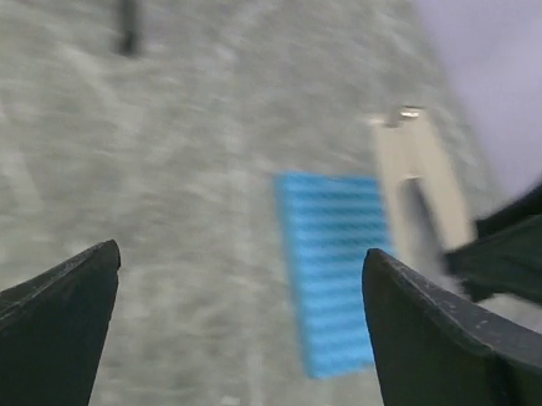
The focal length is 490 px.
depth at the surface at 448,293 = 4 inches
depth at the surface at 296,250 = 18 inches
depth at the surface at 298,139 = 20 inches
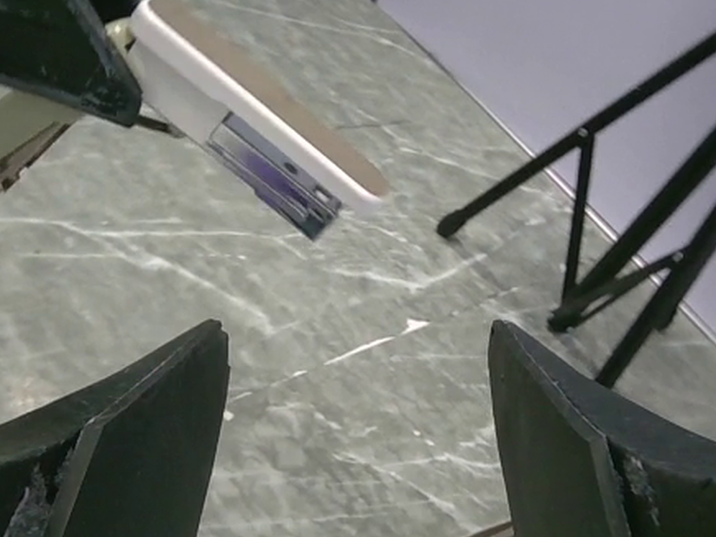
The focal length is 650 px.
depth at the surface at 301,414 = 16 inches
depth at the surface at 117,532 = 4 inches
depth at the surface at 413,381 = 18 inches
